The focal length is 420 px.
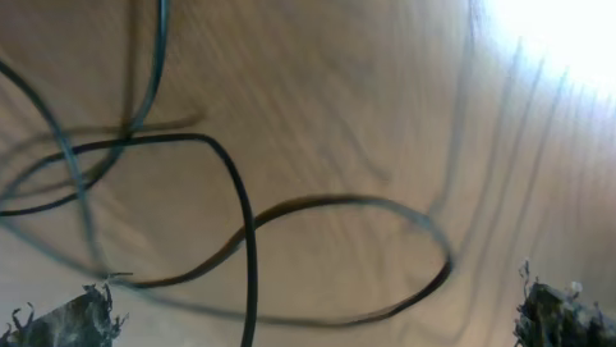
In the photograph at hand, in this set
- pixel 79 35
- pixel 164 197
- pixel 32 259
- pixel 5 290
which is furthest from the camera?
pixel 5 290

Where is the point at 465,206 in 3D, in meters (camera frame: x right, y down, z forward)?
(0.104, 0.022, 0.273)

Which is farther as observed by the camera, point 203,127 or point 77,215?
point 77,215

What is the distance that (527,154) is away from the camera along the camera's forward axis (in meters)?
0.243

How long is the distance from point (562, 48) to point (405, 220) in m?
0.136

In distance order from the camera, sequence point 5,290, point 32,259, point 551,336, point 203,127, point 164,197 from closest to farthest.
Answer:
point 551,336
point 203,127
point 164,197
point 32,259
point 5,290

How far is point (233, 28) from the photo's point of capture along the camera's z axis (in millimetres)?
200

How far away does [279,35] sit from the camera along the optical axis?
7.94 inches

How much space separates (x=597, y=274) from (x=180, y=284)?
0.329 metres

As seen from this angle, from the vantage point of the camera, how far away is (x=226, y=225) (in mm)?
292

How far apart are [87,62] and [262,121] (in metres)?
0.095

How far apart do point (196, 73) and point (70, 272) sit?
0.739ft

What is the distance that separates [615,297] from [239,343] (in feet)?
1.087

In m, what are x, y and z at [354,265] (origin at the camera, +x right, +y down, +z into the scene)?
(0.036, 0.070, 0.316)

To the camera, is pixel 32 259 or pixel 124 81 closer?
pixel 124 81

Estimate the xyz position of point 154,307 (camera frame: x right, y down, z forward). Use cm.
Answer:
(-13.8, 12.0, 36.6)

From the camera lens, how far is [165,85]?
0.725ft

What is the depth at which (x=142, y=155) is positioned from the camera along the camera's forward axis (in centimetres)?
25.3

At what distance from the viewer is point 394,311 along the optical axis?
1.174 ft

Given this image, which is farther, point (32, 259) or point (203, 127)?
point (32, 259)

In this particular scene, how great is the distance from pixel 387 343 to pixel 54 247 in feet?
0.994

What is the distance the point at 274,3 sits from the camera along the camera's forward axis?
192mm

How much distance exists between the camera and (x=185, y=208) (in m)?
0.282
